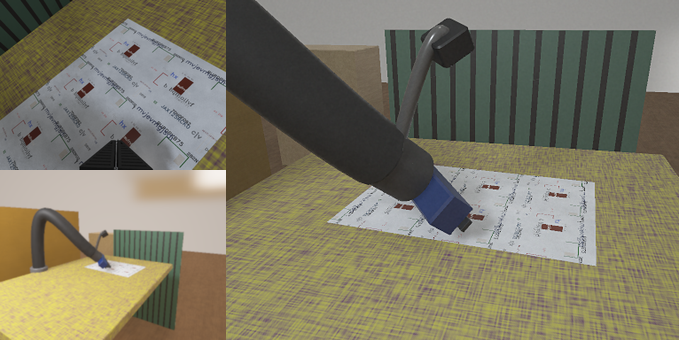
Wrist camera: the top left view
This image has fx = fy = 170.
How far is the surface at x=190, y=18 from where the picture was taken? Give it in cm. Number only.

25.4

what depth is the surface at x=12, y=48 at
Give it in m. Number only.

0.320

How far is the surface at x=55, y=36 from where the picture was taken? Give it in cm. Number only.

30.7

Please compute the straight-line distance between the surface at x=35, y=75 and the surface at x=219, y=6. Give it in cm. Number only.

30.6

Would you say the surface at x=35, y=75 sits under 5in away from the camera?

No.

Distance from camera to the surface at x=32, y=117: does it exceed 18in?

No.

